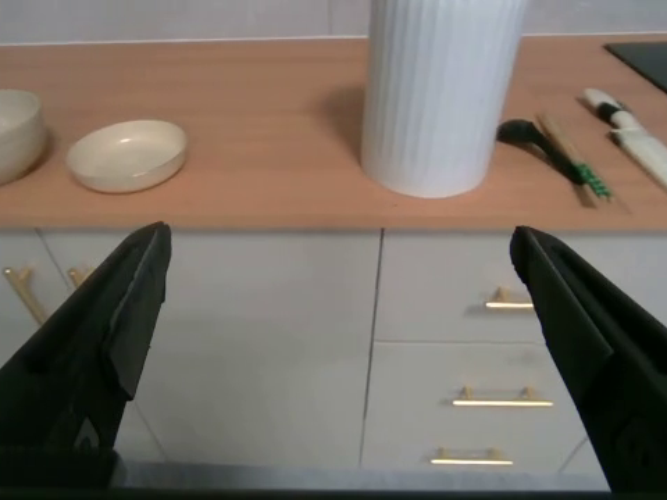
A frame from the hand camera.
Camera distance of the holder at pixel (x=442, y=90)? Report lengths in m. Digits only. 0.389
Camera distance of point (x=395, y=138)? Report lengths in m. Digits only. 0.434
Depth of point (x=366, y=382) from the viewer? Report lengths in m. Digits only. 0.714
